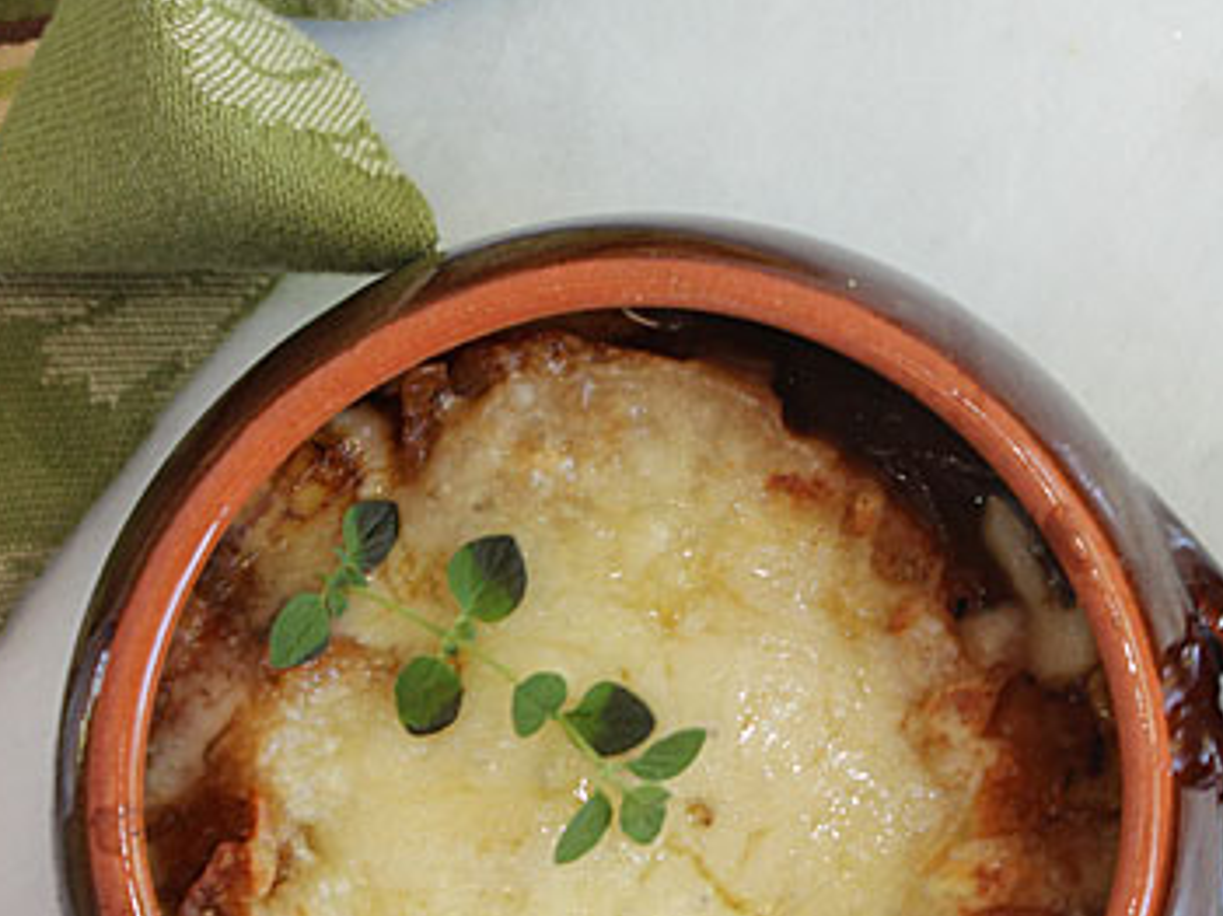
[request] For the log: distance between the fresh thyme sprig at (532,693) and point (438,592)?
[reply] 1.8 centimeters or so.
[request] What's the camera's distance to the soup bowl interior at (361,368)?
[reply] Its depth is about 35.2 centimeters.
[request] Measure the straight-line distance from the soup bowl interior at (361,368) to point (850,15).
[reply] That's roughly 10.9 centimeters.
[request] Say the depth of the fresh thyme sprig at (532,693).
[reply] 35.6 centimeters, roughly.
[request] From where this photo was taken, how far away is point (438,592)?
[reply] About 36.4 centimeters from the camera.
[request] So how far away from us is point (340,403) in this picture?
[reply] It's 35.2 centimeters away.
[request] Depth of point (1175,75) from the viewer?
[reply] It's about 42.7 centimeters away.
